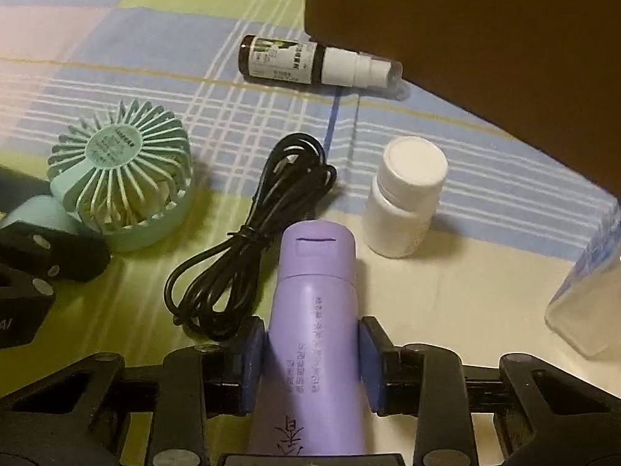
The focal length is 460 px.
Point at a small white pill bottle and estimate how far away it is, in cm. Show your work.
Pixel: (409, 179)
Endpoints: (371, 186), (436, 207)
Size in pixels = √((436 - 371)² + (207 - 186)²) = 68 px
Physical size ≈ 2.5 cm
Distance = focal length · physical size / size in pixels = 460 · 2.5 / 68 = 16.9 cm
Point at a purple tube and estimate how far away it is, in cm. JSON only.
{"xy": [310, 396], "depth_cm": 11.6}
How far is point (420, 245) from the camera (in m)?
0.196
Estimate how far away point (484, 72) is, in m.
0.222
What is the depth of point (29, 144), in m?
0.216
